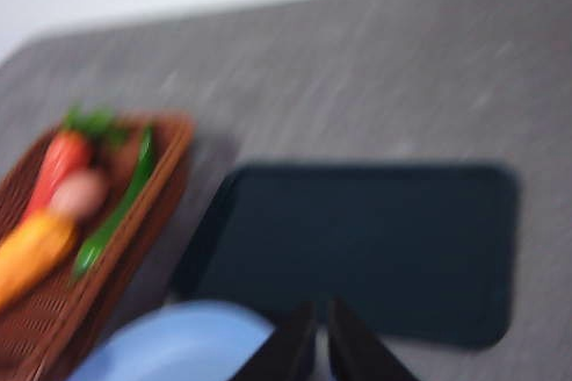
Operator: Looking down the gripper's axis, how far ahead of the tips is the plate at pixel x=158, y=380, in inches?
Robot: roughly 8.1 inches
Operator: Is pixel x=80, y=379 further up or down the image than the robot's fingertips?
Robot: down
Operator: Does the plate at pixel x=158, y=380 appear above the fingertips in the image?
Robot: no
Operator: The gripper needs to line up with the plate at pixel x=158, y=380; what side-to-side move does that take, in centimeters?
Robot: left: 11.9 centimeters
